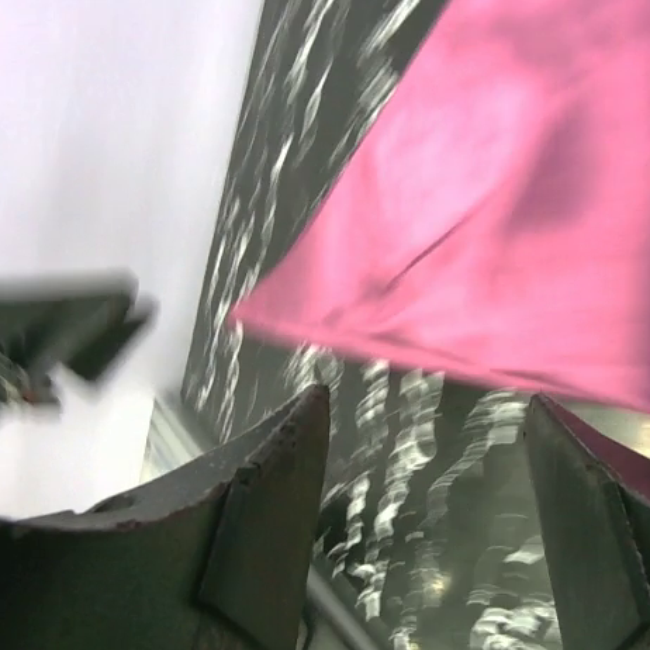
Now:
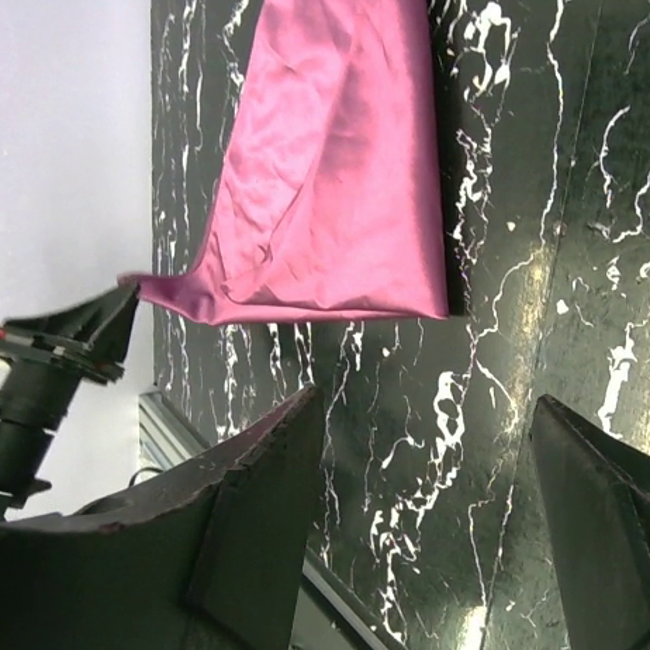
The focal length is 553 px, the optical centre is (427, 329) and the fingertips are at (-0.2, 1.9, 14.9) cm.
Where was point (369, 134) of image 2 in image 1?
[575, 197]
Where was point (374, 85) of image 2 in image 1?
[595, 147]
